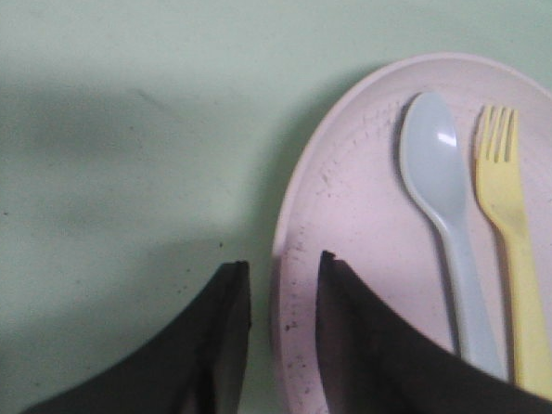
Estimate, in the real 3D scene, the distance from pixel (186, 199) to pixel (79, 88).
A: 2.6 cm B: 8.1 cm C: 14.2 cm D: 4.6 cm
D
Tell me the distance between the camera and pixel (444, 173).
A: 9.8 cm B: 18.6 cm
B
Using depth, how far is pixel (137, 251) from pixel (444, 173)?
A: 12.3 cm B: 6.8 cm
A
Which sits in front relative to the camera, pixel (417, 211) or pixel (289, 412)?
A: pixel (417, 211) B: pixel (289, 412)
B
Distance of pixel (289, 412) relative to pixel (417, 211)?
A: 1.4 cm B: 9.4 cm C: 2.7 cm D: 5.0 cm
B
What depth would a depth sensor at the camera report for pixel (79, 88)?
A: 9.2 cm B: 6.2 cm C: 13.8 cm
C
Depth to pixel (186, 199), please.
A: 8.9 cm B: 14.6 cm C: 38.8 cm D: 23.8 cm
B
Distance of pixel (293, 329) from the lens?
A: 14.6 cm B: 27.4 cm C: 7.8 cm D: 51.5 cm
A
